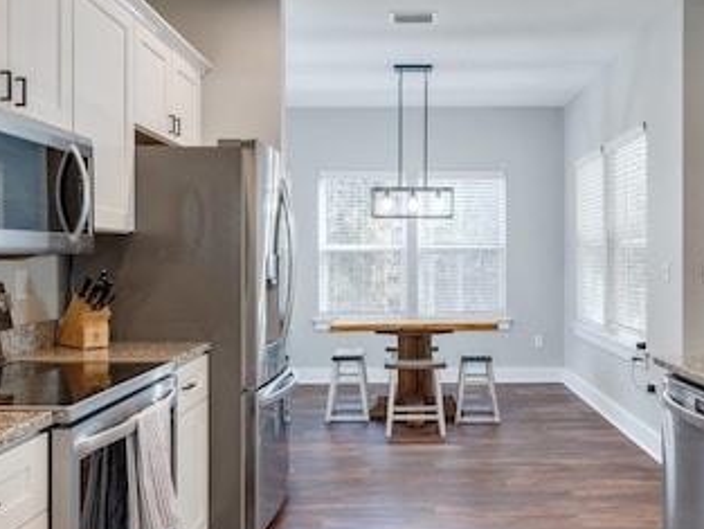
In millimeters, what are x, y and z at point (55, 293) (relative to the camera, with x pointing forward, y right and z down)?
(3158, -1194, 120)

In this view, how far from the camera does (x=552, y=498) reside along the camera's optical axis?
375 cm

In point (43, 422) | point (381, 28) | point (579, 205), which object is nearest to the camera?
point (43, 422)

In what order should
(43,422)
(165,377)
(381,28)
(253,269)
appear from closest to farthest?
(43,422) → (165,377) → (253,269) → (381,28)

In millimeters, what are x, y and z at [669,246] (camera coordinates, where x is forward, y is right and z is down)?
(4195, 1852, -106)

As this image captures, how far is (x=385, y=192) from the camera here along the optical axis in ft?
19.1

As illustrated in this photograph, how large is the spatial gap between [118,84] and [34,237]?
1.03m

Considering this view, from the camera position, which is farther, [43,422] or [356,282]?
[356,282]

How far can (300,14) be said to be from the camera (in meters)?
4.56

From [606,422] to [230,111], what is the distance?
11.4ft

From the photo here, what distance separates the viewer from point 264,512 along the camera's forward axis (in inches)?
132

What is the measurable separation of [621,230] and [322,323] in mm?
2954

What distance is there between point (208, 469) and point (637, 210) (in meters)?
3.39

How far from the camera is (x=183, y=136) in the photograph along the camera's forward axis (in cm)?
386

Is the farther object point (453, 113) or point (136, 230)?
point (453, 113)

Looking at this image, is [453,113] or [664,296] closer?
[664,296]

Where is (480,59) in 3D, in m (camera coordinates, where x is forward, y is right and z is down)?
(5.51, 0.96, -1.52)

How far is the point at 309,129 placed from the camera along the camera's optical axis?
7357 mm

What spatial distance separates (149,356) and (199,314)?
0.49 meters

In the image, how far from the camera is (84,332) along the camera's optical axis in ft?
9.44

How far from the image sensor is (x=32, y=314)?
2978mm

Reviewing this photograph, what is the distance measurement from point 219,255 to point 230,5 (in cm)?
170

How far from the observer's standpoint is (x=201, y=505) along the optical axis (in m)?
3.08
